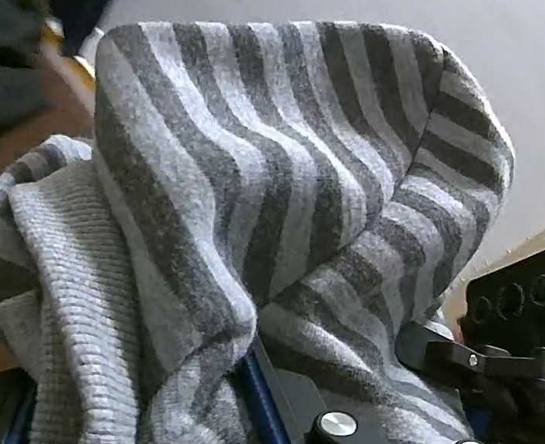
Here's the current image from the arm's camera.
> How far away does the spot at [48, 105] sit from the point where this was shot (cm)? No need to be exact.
~57cm.
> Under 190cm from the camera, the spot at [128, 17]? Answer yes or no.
Yes.
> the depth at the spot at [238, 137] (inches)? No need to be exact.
~4in.
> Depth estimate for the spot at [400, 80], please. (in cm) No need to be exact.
~16cm.
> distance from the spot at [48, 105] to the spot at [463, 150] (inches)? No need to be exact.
~22in.
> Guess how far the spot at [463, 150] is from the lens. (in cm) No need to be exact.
~16cm.
